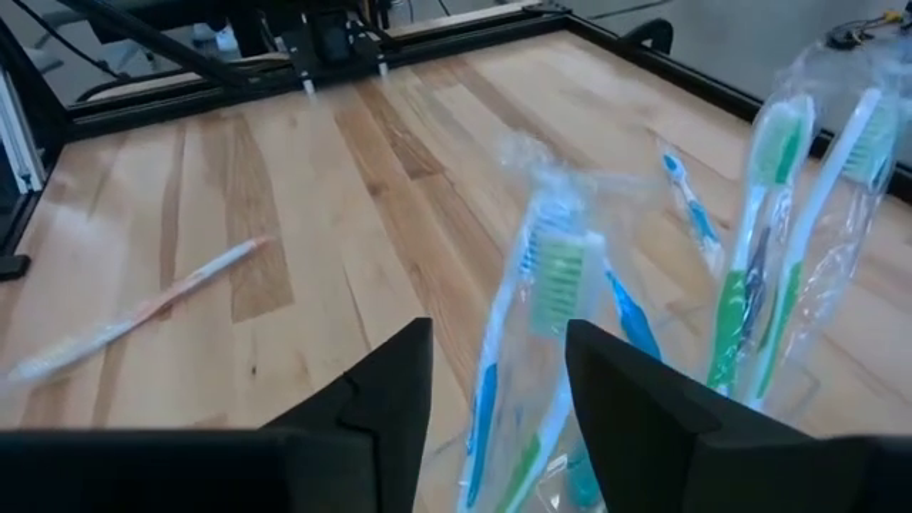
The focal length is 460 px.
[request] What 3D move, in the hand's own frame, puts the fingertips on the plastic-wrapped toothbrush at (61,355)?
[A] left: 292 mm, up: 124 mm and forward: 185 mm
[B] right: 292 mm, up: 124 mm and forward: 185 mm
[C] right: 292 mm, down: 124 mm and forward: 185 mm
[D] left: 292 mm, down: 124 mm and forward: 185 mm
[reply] [D] left: 292 mm, down: 124 mm and forward: 185 mm
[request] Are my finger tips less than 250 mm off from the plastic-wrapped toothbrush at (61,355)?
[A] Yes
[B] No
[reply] [B] No
